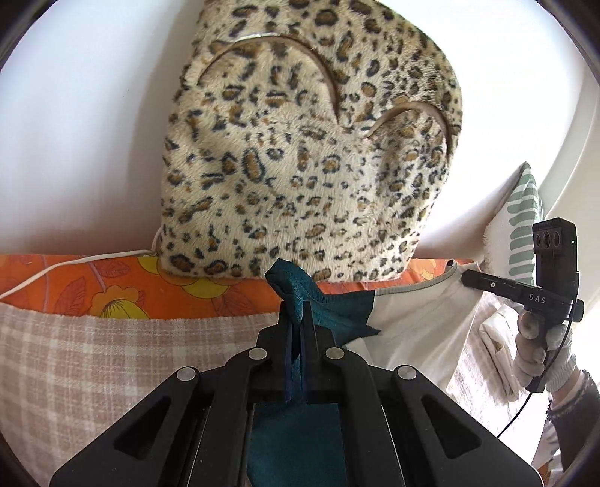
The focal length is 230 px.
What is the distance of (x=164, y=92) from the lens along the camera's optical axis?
0.177 meters

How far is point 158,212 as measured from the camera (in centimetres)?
28.5

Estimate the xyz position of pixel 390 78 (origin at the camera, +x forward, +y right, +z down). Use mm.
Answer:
(187, 105, -188)

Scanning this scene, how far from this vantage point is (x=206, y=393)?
0.203 feet

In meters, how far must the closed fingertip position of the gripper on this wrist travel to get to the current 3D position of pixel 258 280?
0.146

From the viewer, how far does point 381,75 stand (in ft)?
0.605

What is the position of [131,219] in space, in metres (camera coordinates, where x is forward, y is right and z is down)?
(0.276, -0.241, -0.042)

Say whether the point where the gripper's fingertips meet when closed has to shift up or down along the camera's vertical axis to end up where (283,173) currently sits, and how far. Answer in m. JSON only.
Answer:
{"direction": "up", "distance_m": 0.108}

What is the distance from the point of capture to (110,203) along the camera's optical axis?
9.65 inches

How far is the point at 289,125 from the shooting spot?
19.9 cm

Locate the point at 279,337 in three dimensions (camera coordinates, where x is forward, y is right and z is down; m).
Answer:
(0.089, -0.007, 0.036)

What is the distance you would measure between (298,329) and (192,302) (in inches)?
6.52

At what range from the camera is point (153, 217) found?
0.940 ft

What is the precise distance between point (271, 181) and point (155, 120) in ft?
0.521

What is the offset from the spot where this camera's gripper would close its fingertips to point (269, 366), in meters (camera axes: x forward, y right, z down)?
(-0.058, -0.009, 0.006)

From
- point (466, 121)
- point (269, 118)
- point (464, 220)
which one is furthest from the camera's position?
point (464, 220)

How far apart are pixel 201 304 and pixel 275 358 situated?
175 mm

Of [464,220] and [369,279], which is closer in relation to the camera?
[369,279]

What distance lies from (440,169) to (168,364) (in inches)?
15.63

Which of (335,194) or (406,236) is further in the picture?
(406,236)

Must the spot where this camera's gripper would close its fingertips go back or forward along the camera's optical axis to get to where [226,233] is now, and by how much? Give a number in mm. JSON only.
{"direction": "forward", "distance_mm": 99}

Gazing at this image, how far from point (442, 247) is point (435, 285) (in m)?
0.509

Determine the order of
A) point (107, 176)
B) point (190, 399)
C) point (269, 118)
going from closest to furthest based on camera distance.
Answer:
point (190, 399), point (269, 118), point (107, 176)

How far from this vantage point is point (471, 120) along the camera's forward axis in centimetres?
30.4

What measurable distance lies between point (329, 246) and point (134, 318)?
0.236m

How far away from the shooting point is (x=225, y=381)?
62mm

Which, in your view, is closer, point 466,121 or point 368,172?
point 368,172
